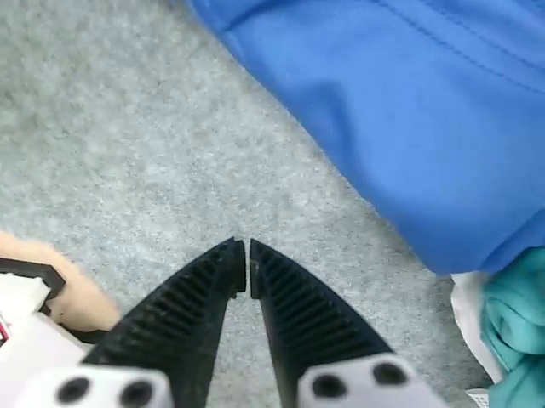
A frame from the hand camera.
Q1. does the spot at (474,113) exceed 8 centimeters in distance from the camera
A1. yes

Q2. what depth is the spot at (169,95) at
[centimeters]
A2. 15.1

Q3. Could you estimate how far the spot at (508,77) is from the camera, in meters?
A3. 0.139

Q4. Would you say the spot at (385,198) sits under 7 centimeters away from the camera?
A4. no

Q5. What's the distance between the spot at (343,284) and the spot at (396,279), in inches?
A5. 1.0

